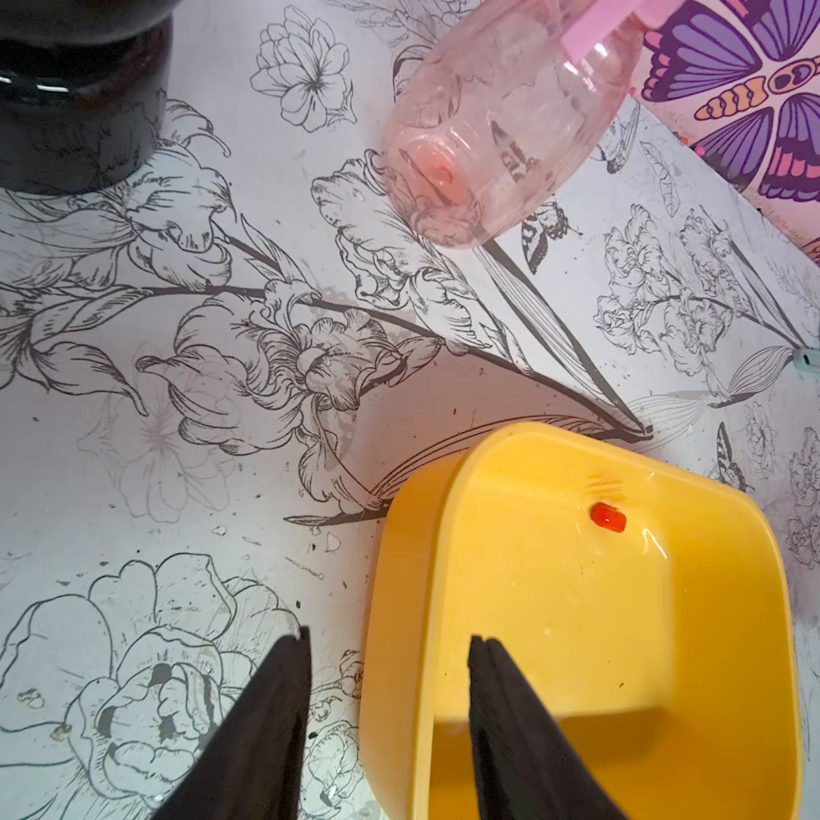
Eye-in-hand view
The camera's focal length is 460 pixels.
Camera-to-black pot at (x=42, y=121) range (centimeters)? Just the number. 13.9
For a straight-on approach to the pink spray bottle at (x=507, y=106), what lateral and vertical repositioning does the gripper need first (centimeters)? Just the number. Positive means right and down. (4.7, -10.4)
The gripper needs to line up with the black pot at (x=42, y=121); what side-to-side move does that take (centimeters)? Just the number. Positive means right. -10.5
how far ahead along the gripper direction is the pink spray bottle at (x=507, y=106)
(Unit: centimeters) Just the number. 15.4
Give the up/down error between the gripper's forward axis and the black pot at (x=42, y=121), measured in the wrist camera view. (Unit: centimeters) Just the number. Use signs: + is down. -9.7
